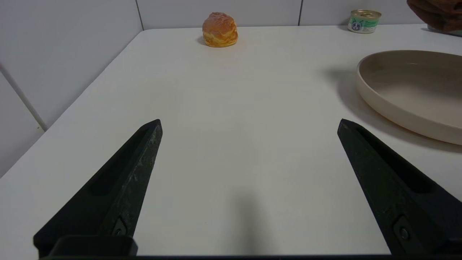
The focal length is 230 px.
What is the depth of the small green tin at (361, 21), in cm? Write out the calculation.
Actual span ≈ 6.6 cm
Edge pixels: (349, 19), (377, 24)
Span in pixels = sqrt((377 - 349)^2 + (24 - 19)^2) = 28 px
Depth = focal length * actual span / span in pixels = 230 * 6.6 / 28 = 54.2 cm
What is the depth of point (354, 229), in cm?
20.8
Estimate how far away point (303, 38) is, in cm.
55.0
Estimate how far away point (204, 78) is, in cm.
41.5
